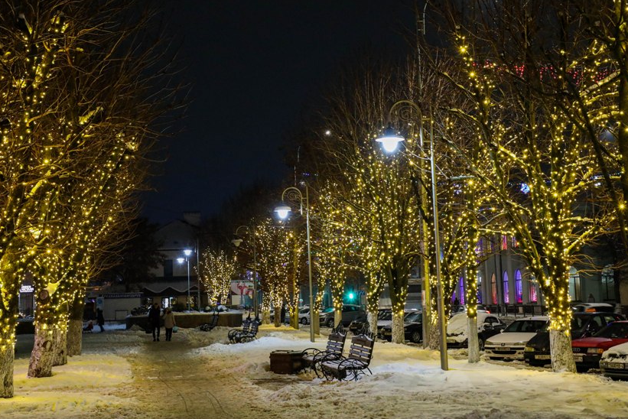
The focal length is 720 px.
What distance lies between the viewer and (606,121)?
1624cm

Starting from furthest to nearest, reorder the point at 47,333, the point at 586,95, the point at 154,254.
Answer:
the point at 154,254 → the point at 47,333 → the point at 586,95

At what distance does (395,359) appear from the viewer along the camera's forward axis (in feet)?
64.4

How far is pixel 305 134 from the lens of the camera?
140 ft

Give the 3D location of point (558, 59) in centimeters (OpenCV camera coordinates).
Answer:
(512, -315, 1497)

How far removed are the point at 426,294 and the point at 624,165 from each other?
12.4 meters

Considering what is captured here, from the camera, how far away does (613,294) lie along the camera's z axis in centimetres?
6062

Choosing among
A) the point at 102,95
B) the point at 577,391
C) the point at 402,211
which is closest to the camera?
the point at 577,391

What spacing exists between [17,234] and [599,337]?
51.7 ft

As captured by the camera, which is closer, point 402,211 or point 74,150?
point 74,150

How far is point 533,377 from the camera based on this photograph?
47.6 feet

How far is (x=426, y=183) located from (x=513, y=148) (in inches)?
120

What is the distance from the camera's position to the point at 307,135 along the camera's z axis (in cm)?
4193

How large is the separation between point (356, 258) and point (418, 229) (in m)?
11.4

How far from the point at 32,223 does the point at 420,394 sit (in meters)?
8.36

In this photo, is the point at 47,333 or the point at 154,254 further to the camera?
the point at 154,254

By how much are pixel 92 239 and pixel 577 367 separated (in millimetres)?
14341

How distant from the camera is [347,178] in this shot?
3211 centimetres

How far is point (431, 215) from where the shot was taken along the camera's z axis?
22860 mm

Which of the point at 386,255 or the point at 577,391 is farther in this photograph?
the point at 386,255

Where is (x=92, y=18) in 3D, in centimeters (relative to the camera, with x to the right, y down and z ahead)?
(-445, -383, 1451)

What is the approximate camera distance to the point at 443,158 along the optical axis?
21.1 meters

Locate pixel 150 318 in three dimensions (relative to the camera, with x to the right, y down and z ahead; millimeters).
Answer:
(-8765, 5838, 38972)
